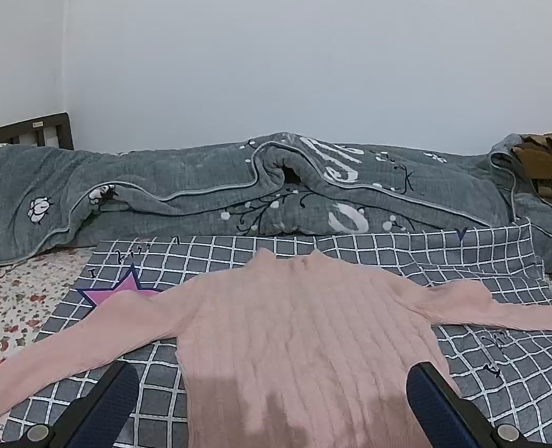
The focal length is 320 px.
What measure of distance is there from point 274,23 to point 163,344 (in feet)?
3.271

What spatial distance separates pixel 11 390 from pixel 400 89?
1.228 meters

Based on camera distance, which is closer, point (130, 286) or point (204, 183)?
point (130, 286)

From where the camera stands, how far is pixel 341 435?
27.6 centimetres

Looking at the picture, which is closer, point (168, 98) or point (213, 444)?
point (213, 444)

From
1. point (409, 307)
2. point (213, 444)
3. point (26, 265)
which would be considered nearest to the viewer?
point (213, 444)

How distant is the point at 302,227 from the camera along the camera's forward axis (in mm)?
703

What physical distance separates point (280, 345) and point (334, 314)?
0.111 meters

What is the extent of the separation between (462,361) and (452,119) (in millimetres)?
884

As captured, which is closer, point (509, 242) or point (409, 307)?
point (409, 307)

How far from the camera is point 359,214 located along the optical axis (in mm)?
707

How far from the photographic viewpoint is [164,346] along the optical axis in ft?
1.293

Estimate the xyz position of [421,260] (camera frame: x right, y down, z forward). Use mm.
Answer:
(313, 70, 639)

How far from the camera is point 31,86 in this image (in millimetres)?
834

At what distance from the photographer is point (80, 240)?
66.5 centimetres

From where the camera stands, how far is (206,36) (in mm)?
951

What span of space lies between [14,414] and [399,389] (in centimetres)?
50.7

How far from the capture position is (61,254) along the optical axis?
25.70 inches

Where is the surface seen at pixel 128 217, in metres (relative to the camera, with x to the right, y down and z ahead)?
(-0.336, -0.023, 0.683)

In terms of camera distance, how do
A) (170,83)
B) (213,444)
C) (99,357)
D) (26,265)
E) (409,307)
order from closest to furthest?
1. (213,444)
2. (99,357)
3. (409,307)
4. (26,265)
5. (170,83)

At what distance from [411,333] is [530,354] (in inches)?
8.18

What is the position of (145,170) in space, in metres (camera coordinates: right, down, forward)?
(-0.326, -0.143, 0.757)

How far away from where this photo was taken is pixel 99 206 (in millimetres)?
663
